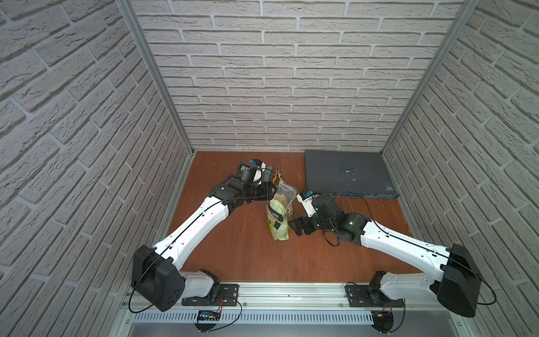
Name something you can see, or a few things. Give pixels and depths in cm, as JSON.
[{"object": "left green circuit board", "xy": [202, 315], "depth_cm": 73.8}, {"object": "right black round connector", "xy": [383, 322], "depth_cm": 72.1}]
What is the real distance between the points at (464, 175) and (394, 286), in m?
0.483
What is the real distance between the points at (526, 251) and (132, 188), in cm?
125.2
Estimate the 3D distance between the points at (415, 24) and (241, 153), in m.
0.992
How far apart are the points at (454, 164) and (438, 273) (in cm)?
53.9
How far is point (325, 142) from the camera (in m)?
1.227
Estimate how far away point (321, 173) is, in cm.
108.2
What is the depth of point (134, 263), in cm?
41.3
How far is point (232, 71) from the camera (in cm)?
90.3
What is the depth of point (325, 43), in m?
0.809
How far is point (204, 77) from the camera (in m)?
0.922
